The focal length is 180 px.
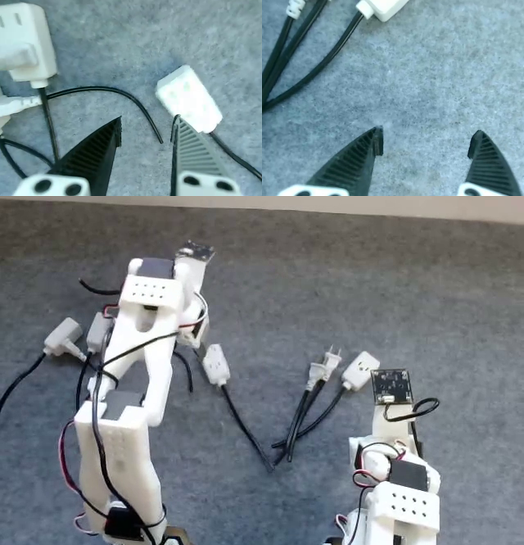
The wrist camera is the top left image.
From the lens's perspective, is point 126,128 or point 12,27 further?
point 126,128

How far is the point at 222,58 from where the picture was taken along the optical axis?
0.14m

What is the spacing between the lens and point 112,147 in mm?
111

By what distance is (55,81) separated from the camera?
14.9 centimetres

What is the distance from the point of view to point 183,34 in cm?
12.9

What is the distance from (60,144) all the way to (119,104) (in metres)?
0.07

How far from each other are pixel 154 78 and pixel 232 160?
0.11 m

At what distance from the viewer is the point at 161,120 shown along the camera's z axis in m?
0.16

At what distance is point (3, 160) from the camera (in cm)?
19.2

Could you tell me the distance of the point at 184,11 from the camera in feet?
0.40

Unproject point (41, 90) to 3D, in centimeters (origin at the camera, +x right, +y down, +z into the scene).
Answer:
(-6.8, -0.6, 14.2)

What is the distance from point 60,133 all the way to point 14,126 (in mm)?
43

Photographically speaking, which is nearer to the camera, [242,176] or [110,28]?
[110,28]

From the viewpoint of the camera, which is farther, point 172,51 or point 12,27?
point 172,51

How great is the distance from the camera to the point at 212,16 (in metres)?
0.12

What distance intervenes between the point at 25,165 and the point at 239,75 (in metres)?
0.22

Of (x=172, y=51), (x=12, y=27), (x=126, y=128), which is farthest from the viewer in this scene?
(x=126, y=128)

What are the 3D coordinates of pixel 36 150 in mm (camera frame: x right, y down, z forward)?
(-93, 52, 184)

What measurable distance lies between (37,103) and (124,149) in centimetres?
8.6

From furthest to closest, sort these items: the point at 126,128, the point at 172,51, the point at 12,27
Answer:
the point at 126,128, the point at 172,51, the point at 12,27

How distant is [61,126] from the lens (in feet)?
0.56

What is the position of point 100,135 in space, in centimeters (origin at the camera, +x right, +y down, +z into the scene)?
(-1.8, 2.2, 11.0)

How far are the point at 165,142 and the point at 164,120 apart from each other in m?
0.02
